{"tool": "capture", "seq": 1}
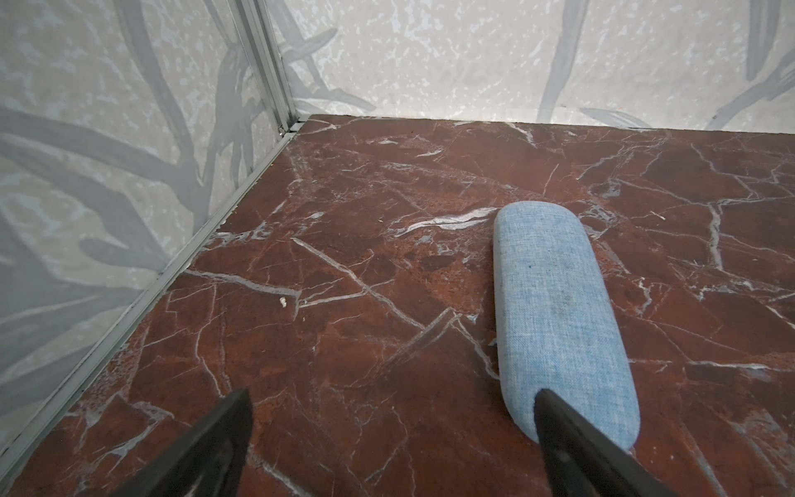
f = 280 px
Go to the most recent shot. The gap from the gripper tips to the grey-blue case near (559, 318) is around 0.105 metres.
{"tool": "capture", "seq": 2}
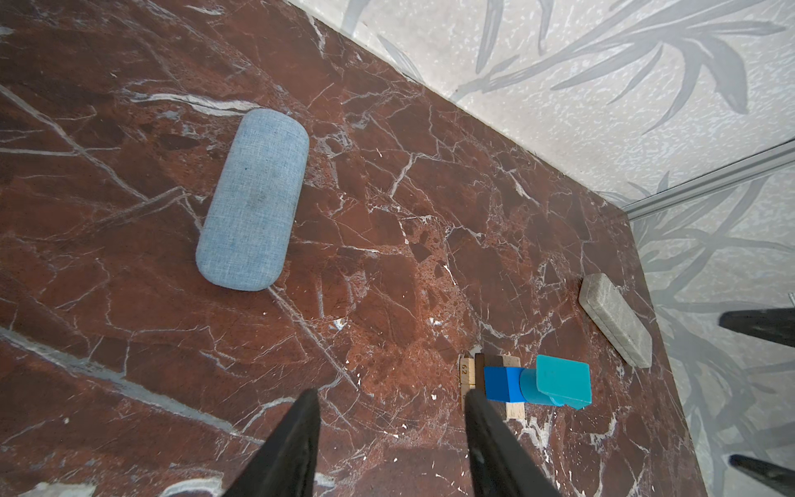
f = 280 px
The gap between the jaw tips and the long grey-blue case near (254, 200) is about 0.189 metres.
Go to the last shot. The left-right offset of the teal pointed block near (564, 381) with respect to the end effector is 0.147 metres right.
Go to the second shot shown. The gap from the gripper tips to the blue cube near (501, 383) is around 0.223 metres.
